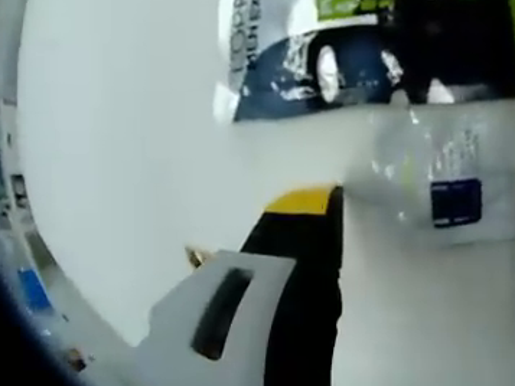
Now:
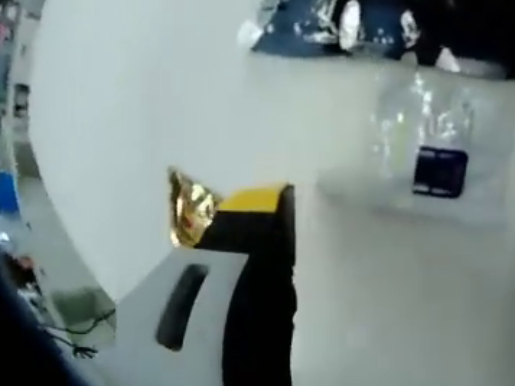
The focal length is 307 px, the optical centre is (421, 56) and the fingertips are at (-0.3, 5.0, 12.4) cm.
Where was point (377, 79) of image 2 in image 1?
[371, 123]
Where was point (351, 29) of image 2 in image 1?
[330, 78]
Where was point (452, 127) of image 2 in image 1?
[458, 157]
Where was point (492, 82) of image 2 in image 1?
[489, 105]
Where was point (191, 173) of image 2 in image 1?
[207, 249]
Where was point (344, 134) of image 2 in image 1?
[350, 185]
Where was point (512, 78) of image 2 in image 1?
[508, 96]
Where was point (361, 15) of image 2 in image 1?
[337, 60]
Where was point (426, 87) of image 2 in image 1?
[423, 123]
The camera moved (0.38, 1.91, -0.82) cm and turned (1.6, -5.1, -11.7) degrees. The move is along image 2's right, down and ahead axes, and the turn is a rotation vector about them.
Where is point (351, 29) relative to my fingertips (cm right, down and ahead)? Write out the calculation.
In image 1: (330, 78)
Lens distortion: small
Corrected for the turn = (330, 78) rotated by (-1.6, 5.1, 11.7) degrees = (355, 70)
Parallax in y = 70 − 29 = 41 px
Pixels from centre = 70 − 56 = 14 px
Depth = (focal length × move down − pixels from centre × move ahead) ÷ parallax = (307 × 1.91 − 14 × (-0.82)) ÷ 41 = (586.37 − (-11.48)) ÷ 41 = 597.85 ÷ 41 = 14.6 cm
Right of the camera = (x − centre x) × depth ÷ focal length = (351 − 421) × 14.6 ÷ 307 = -3.3 cm
Down from the camera = (y − centre y) × depth ÷ focal length = (29 − 56) × 14.6 ÷ 307 = -1.3 cm
Offset = (right, down, depth) − fingertips = (-3.3, -1.3, 14.6) − (-0.3, 5.0, 12.4) = (-3.0, -6.3, 2.2) cm
Between the fingers? no
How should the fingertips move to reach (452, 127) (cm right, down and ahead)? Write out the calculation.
In image 1: (458, 157)
Lens distortion: small
Corrected for the turn = (458, 157) rotated by (-1.6, 5.1, 11.7) degrees = (464, 176)
Parallax in y = 176 − 127 = 49 px
Pixels from centre = 176 − 56 = 120 px
Depth = (focal length × move down − pixels from centre × move ahead) ÷ parallax = (307 × 1.91 − 120 × (-0.82)) ÷ 49 = (586.37 − (-98.4)) ÷ 49 = 684.77 ÷ 49 = 14.0 cm
Right of the camera = (x − centre x) × depth ÷ focal length = (452 − 421) × 14.0 ÷ 307 = 1.4 cm
Down from the camera = (y − centre y) × depth ÷ focal length = (127 − 56) × 14.0 ÷ 307 = 3.2 cm
Offset = (right, down, depth) − fingertips = (1.4, 3.2, 14.0) − (-0.3, 5.0, 12.4) = (1.7, -1.8, 1.6) cm
Between the fingers? no
